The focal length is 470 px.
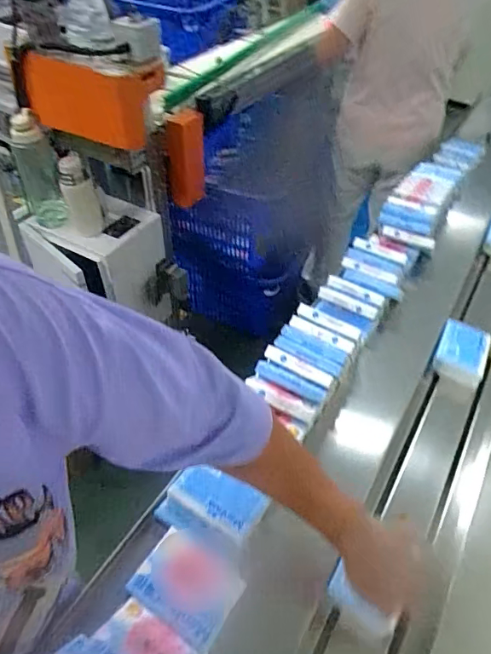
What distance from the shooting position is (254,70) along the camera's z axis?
1.59 m

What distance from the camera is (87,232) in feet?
4.38

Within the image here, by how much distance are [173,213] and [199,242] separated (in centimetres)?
14.5

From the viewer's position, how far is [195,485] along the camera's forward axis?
62.3cm

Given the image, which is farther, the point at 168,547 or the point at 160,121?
the point at 160,121

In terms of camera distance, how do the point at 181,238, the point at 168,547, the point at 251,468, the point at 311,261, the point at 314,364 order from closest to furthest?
1. the point at 251,468
2. the point at 168,547
3. the point at 314,364
4. the point at 181,238
5. the point at 311,261

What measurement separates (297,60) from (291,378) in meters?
1.42

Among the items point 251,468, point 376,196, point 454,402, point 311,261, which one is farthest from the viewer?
point 311,261

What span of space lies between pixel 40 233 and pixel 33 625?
1.23 m

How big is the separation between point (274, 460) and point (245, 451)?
46 millimetres

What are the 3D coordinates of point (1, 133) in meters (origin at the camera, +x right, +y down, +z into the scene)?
(-0.621, -0.493, 1.204)

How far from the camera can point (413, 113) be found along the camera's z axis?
5.015 feet

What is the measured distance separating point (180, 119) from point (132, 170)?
7.13 inches

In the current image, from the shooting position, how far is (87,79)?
97.7cm

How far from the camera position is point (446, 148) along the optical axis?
1478 millimetres

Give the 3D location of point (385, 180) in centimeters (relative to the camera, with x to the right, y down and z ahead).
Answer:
(49.9, -52.1, 168.6)

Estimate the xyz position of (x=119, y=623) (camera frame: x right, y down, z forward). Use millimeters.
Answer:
(-135, 320, 509)

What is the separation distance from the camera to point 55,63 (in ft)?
3.16

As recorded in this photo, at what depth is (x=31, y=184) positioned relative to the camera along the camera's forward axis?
126.9 cm

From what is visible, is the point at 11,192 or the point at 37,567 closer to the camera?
the point at 37,567

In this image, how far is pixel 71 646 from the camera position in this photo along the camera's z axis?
1.585ft

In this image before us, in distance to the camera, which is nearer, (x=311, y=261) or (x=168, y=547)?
(x=168, y=547)

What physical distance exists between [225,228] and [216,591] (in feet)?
3.90
